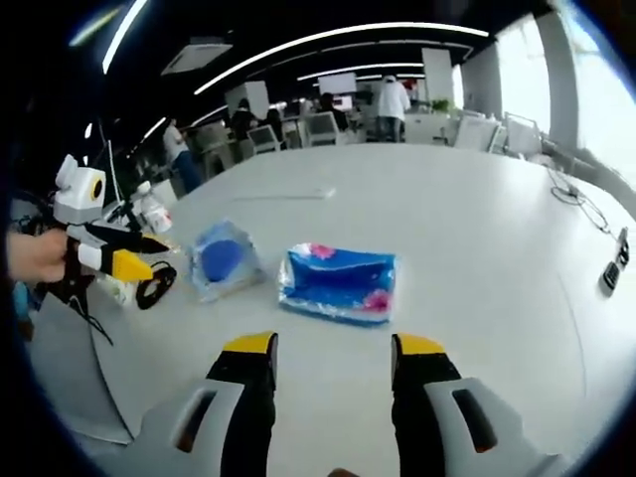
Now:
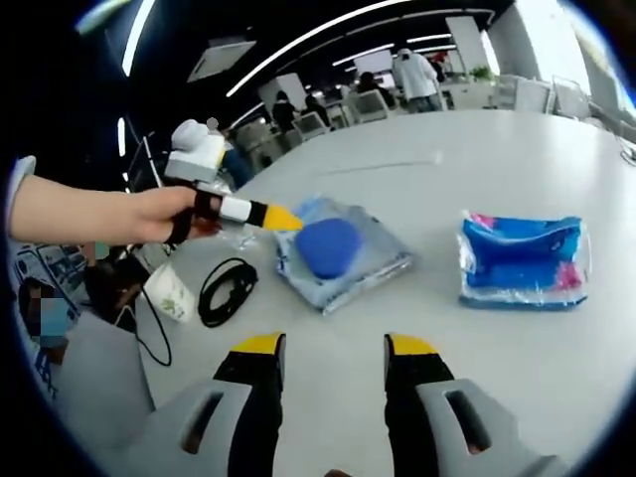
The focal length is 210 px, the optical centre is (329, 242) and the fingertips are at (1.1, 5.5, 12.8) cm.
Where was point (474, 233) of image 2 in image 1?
[294, 260]
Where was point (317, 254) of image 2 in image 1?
[210, 265]
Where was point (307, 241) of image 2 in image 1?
[207, 255]
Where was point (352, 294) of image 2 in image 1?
[220, 293]
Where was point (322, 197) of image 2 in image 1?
[228, 221]
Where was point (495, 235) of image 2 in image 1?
[311, 263]
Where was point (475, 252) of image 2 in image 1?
[296, 273]
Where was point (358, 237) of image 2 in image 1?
[239, 255]
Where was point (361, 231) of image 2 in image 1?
[242, 251]
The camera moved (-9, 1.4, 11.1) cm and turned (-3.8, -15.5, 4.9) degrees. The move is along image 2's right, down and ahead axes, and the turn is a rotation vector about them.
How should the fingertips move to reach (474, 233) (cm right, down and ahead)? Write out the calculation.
Match in image 1: (294, 260)
Lens distortion: too large to triangulate
Depth ≈ 14.2 cm
Right of the camera ≈ 11.8 cm
Down from the camera ≈ -0.8 cm
From the fingertips = (right, down, depth) - fingertips = (11.8, -0.8, 14.2) - (1.1, 5.5, 12.8) = (10.7, -6.3, 1.4) cm
Would closing now pinch that exact spot? no
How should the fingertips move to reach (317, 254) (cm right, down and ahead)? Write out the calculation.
Match in image 1: (210, 265)
Lens distortion: too large to triangulate
Depth ≈ 24.3 cm
Right of the camera = (x - centre x) * depth / focal length = (317 - 329) * 24.3 / 210 = -1.4 cm
Down from the camera = (y - centre y) * depth / focal length = (254 - 242) * 24.3 / 210 = 1.4 cm
From the fingertips = (right, down, depth) - fingertips = (-1.4, 1.4, 24.3) - (1.1, 5.5, 12.8) = (-2.5, -4.1, 11.5) cm
Would closing now pinch that exact spot? no
